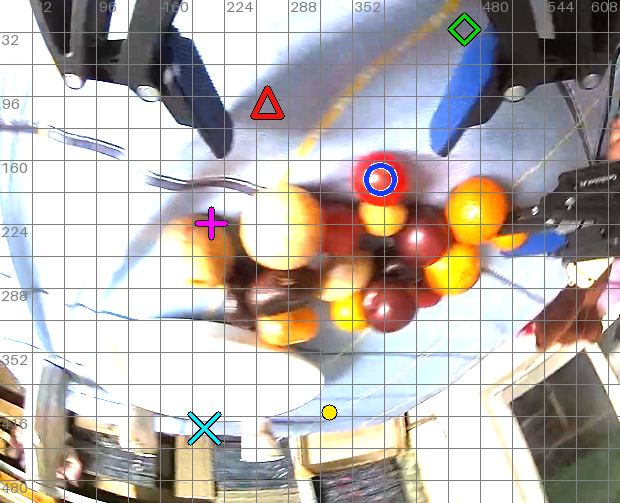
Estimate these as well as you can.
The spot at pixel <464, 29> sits 95 mm from the camera.
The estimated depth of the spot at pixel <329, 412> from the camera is 517 mm.
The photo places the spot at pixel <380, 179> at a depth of 141 mm.
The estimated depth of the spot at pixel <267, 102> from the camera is 117 mm.
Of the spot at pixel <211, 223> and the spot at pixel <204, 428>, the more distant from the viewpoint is the spot at pixel <204, 428>.
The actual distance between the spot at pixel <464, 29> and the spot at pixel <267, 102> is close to 101 mm.
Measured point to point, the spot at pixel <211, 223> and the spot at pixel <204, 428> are 541 mm apart.
